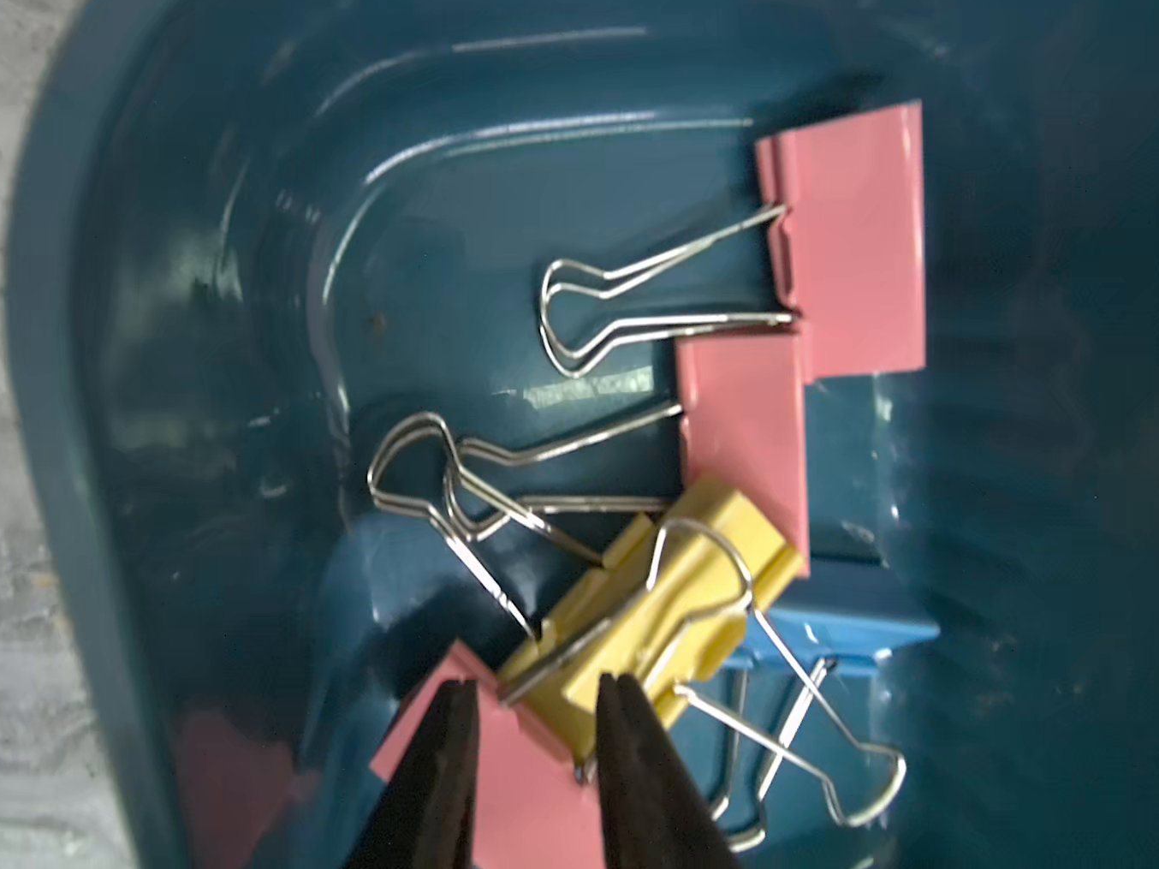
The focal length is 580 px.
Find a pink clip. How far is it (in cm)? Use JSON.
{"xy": [845, 167], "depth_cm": 10.8}
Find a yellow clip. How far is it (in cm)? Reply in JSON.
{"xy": [697, 584], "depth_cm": 11.4}
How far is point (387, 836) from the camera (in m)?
0.06
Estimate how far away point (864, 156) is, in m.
0.11
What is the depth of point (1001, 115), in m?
0.09
